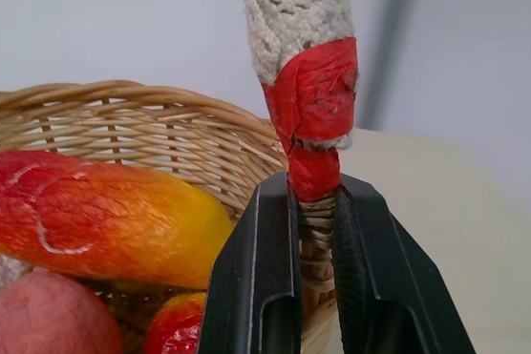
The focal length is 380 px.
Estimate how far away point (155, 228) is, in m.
0.15
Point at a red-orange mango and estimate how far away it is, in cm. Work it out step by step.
Position in the image: (94, 218)
Edges: (89, 277), (108, 164)
Size in the image = sqrt((108 - 89)^2 + (277 - 164)^2) = 115 px
Actual size ≈ 4.8 cm
Distance = focal length * actual size / size in the image = 380 * 4.8 / 115 = 15.9 cm
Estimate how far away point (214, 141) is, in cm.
19.8
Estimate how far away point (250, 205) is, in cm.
7.4
